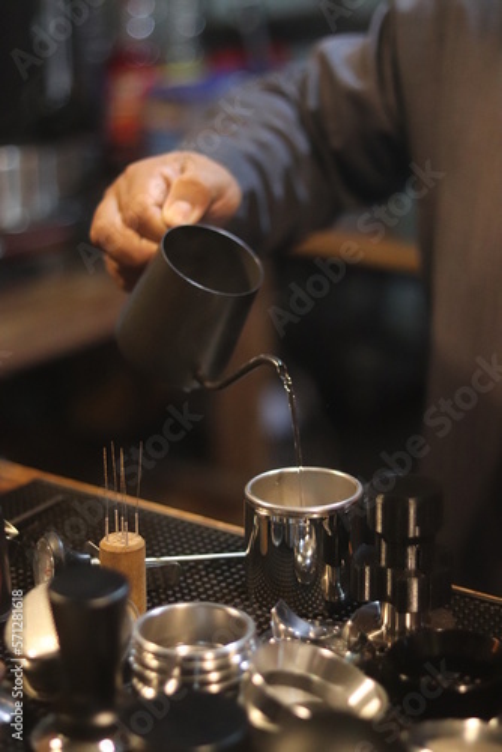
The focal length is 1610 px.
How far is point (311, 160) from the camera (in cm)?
142.4
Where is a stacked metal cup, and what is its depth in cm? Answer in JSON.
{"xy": [191, 648], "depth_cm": 86.3}
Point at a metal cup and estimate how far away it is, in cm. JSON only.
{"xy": [190, 306], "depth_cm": 102.1}
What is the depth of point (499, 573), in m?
1.39
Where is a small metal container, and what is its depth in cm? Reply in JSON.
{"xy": [299, 537], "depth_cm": 92.7}
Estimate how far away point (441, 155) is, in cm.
134.5
